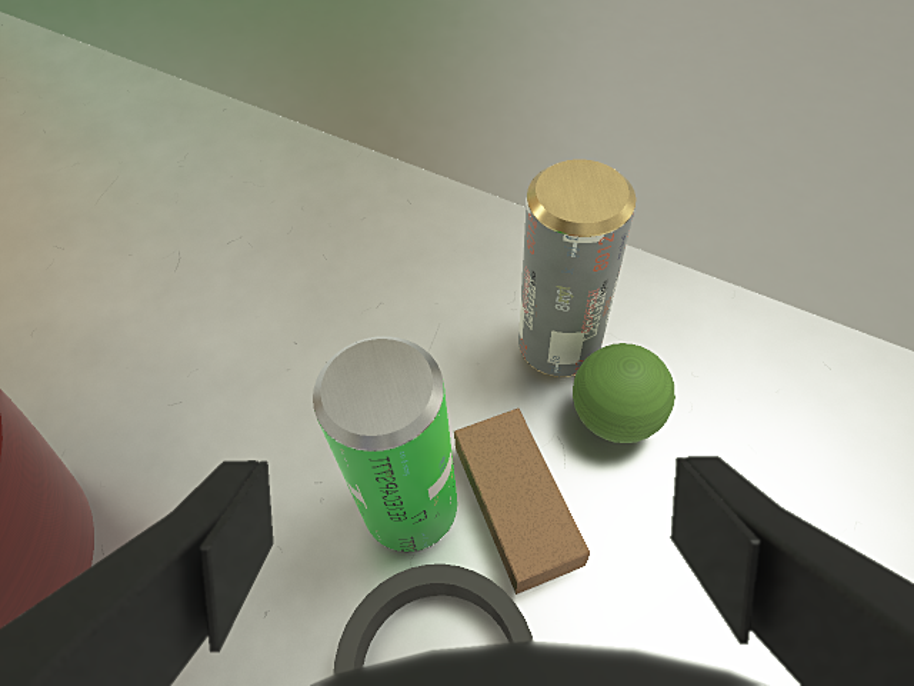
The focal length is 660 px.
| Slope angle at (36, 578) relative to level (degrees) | 83 |
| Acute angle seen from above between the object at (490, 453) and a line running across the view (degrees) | 69 |
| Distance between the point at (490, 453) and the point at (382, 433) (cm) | 12.5 |
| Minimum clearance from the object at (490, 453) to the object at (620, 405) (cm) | 2.9 |
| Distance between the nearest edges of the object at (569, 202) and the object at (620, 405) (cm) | 0.6 |
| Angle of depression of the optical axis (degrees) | 55 |
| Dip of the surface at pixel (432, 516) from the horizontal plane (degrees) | 90 |
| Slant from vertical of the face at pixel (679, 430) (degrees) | 90 |
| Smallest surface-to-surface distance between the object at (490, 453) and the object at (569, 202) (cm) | 3.9 |
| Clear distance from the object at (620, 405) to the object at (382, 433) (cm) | 7.9 |
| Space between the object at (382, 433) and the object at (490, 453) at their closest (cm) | 1.0 |
